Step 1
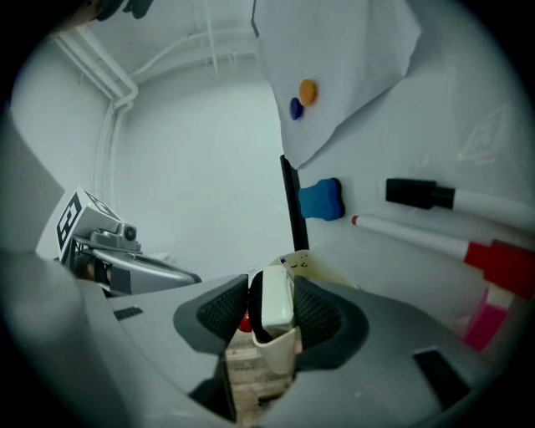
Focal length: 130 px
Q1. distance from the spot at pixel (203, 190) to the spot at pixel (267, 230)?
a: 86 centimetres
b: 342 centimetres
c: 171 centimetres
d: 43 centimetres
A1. a: 86 centimetres

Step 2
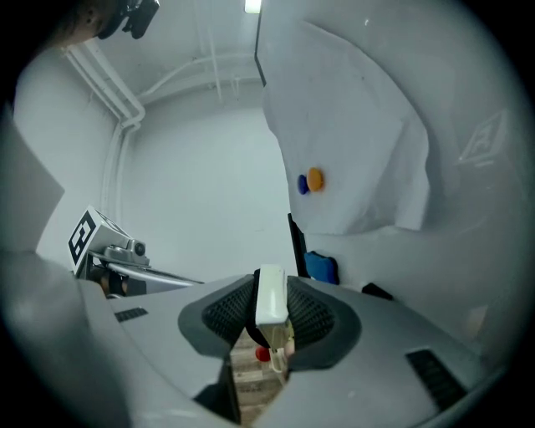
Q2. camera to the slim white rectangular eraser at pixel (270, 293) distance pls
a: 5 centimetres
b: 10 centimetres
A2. b: 10 centimetres

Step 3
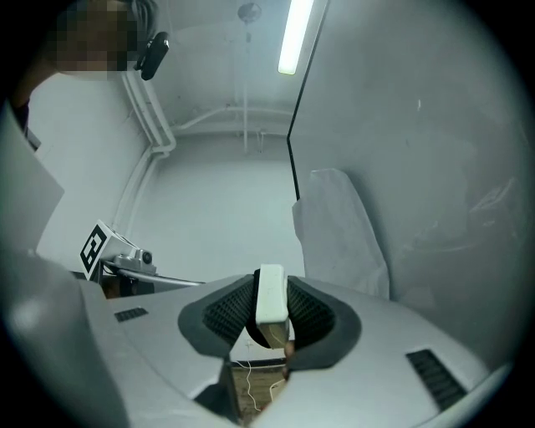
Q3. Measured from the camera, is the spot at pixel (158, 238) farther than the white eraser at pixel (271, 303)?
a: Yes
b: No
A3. a: Yes

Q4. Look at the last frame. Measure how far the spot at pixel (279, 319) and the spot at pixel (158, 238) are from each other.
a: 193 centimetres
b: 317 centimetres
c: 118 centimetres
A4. a: 193 centimetres

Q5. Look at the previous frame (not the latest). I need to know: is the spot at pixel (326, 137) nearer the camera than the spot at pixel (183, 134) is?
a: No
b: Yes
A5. b: Yes

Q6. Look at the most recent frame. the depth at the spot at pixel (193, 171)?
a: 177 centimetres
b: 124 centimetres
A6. a: 177 centimetres

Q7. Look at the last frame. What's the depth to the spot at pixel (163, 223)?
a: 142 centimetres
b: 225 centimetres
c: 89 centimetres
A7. a: 142 centimetres

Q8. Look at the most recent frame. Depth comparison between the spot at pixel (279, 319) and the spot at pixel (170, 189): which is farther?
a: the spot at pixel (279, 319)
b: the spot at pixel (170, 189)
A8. b: the spot at pixel (170, 189)

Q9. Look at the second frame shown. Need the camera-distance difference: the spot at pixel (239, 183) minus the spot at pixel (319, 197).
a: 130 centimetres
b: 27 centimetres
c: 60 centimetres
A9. a: 130 centimetres

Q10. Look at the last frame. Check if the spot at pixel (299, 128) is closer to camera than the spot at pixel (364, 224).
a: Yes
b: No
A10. b: No

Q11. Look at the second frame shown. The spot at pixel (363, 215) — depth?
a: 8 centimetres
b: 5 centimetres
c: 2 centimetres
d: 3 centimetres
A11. a: 8 centimetres

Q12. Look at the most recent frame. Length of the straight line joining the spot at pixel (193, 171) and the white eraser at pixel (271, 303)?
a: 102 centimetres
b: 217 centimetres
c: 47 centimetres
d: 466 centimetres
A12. b: 217 centimetres

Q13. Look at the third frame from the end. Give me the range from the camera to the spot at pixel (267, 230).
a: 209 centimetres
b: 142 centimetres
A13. b: 142 centimetres

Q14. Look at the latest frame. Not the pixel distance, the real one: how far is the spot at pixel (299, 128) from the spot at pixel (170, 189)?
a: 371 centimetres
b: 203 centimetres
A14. b: 203 centimetres

